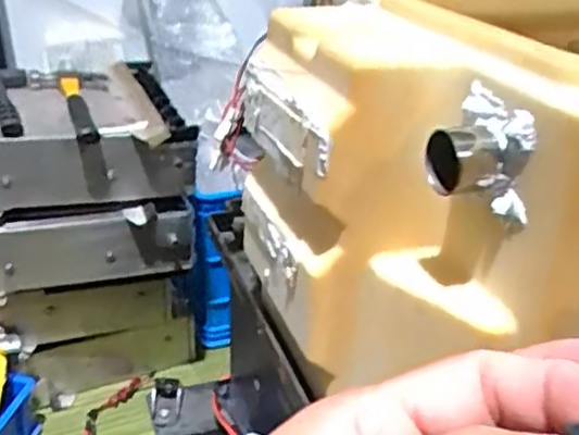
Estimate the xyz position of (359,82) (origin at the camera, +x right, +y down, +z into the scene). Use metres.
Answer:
(0.033, -0.064, 0.341)

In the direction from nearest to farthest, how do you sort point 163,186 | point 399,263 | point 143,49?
point 399,263
point 163,186
point 143,49

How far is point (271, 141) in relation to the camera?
1.396 ft

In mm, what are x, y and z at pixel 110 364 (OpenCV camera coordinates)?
(-261, 214, 1044)

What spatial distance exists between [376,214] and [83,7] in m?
1.64

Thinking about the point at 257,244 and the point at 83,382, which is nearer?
the point at 257,244

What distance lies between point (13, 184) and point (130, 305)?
25.3 centimetres

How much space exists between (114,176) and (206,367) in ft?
1.20

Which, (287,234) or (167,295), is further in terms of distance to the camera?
(167,295)

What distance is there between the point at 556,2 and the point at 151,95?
1.971 ft

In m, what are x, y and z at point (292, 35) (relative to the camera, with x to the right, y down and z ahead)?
(0.002, -0.107, 0.424)

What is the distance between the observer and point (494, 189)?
0.34m

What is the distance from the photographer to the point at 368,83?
1.100 feet

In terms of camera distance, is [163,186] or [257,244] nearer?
[257,244]

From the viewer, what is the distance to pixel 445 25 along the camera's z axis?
382mm

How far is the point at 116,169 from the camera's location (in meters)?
0.86

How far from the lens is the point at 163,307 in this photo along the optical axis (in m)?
1.03

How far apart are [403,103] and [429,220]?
6.7cm

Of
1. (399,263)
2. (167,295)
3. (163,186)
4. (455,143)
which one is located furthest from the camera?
(167,295)

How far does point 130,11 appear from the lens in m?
1.69

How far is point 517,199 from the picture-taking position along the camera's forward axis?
0.33m

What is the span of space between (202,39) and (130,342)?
2.686 ft

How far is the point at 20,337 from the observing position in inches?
36.60
